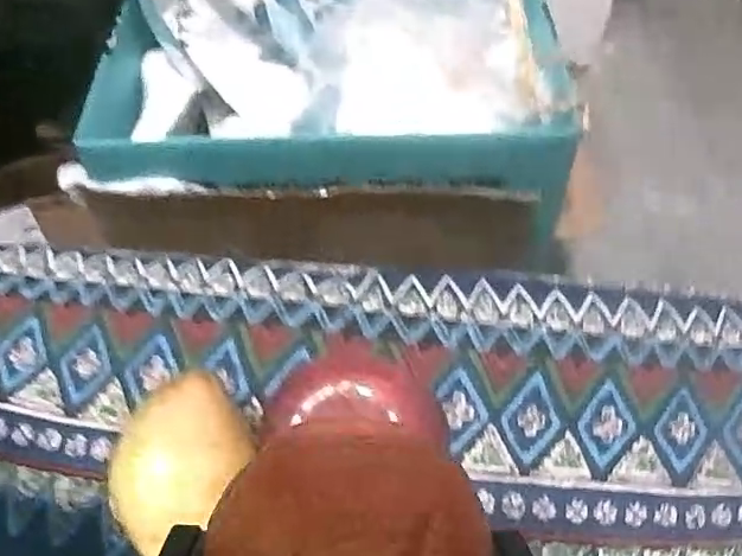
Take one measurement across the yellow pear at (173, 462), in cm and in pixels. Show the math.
Actual size ≈ 6.4 cm
Edges: (109, 508), (242, 414)
Size in pixels = √((242 − 109)² + (508 − 414)²) = 163 px
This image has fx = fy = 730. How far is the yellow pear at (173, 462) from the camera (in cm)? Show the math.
Distance from the camera = focal length × actual size / size in pixels = 730 × 6.4 / 163 = 28.7 cm
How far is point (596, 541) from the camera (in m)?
0.300
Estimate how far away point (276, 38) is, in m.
0.495
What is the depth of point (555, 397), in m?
0.328
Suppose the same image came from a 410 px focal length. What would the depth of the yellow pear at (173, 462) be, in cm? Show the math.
Distance from the camera = focal length × actual size / size in pixels = 410 × 6.4 / 163 = 16.1 cm
